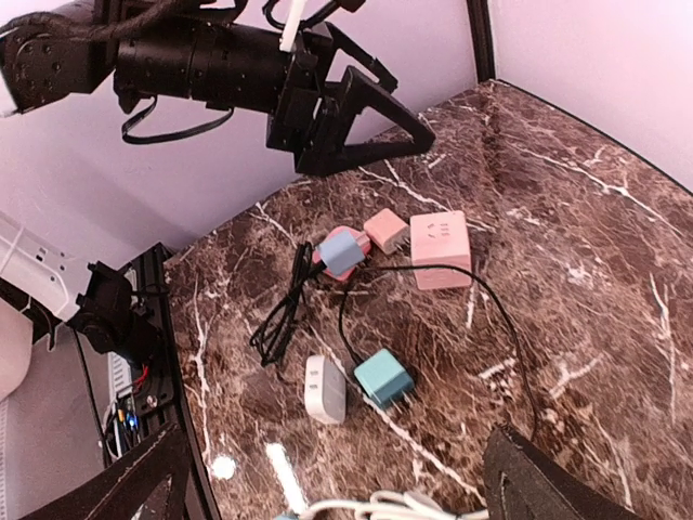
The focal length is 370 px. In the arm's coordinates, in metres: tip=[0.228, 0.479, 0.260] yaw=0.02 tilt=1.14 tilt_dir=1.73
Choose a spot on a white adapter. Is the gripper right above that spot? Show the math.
White adapter: pixel (326, 385)
Going straight down, the gripper lands at: (419, 489)
Gap right in the picture ~ -0.069 m
Gap up in the picture ~ 0.093 m
Picture right, in the arm's axes = (cos(yaw), sin(yaw)) = (cos(0.02), sin(0.02)) = (1.000, 0.020)
Picture up, in the arm's axes = (-sin(yaw), cos(yaw)) = (-0.020, 1.000)
Move = gap right * picture right + gap up * picture up = -0.069 * (1.000, 0.020) + 0.093 * (-0.020, 1.000) = (-0.071, 0.092) m
Target = tip + move = (0.228, 0.479) + (-0.071, 0.092) = (0.157, 0.571) m
Length of the move = sqrt((-0.071)**2 + 0.092**2) = 0.116 m
Lined up (within 0.02 m)? 0.116 >= 0.02, so no
